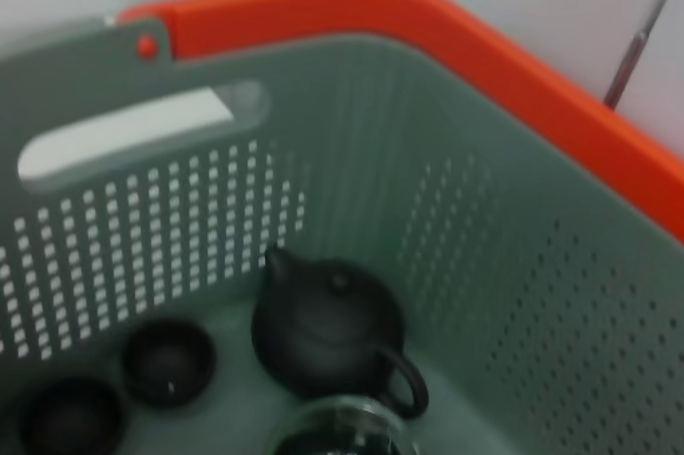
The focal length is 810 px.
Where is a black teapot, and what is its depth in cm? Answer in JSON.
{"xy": [328, 324], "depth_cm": 40.7}
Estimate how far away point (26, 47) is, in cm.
28.4
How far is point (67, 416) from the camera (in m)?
0.39
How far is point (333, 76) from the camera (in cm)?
36.7
